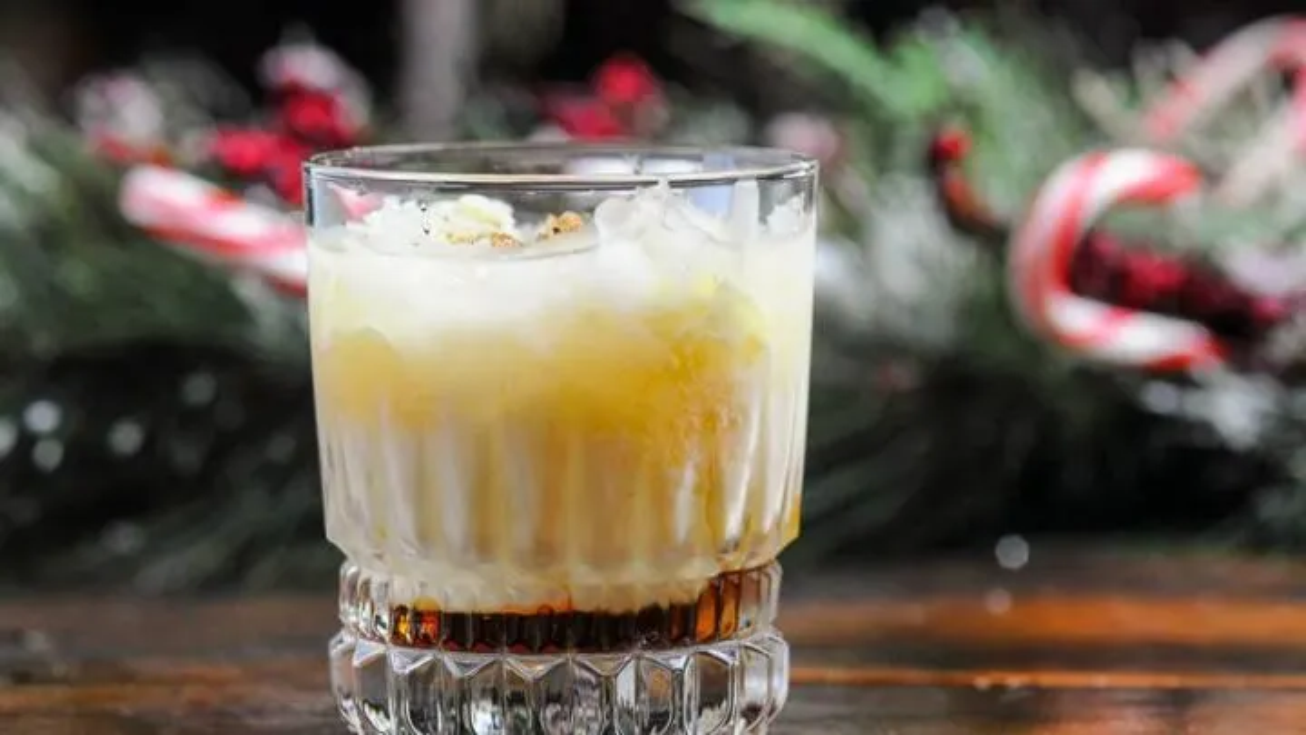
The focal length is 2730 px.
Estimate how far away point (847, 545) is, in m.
0.644
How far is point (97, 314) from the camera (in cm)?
62.8
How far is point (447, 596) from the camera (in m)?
0.452
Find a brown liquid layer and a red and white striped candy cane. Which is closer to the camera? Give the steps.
Brown liquid layer: at (570, 628), depth ≈ 44.7 cm
Red and white striped candy cane: at (1058, 253), depth ≈ 59.3 cm
Compare the depths: 44.7 < 59.3
Closer to the camera: brown liquid layer
